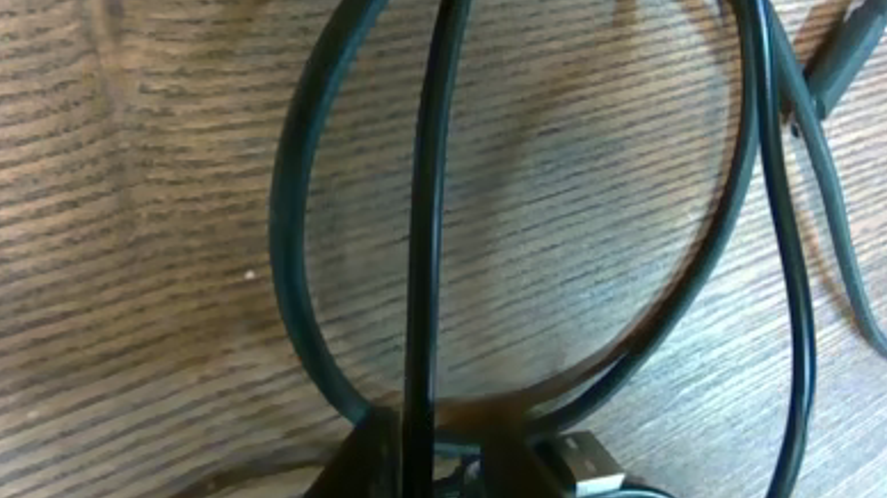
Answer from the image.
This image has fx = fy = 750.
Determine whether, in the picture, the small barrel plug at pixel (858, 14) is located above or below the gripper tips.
The small barrel plug at pixel (858, 14) appears above the gripper tips in the picture.
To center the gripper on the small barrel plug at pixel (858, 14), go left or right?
It's right for the small barrel plug at pixel (858, 14).
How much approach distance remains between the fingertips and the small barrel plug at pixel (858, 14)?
Looks like 9.6 cm.
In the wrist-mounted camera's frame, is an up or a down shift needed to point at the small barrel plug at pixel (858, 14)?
Up in the wrist-cam view.
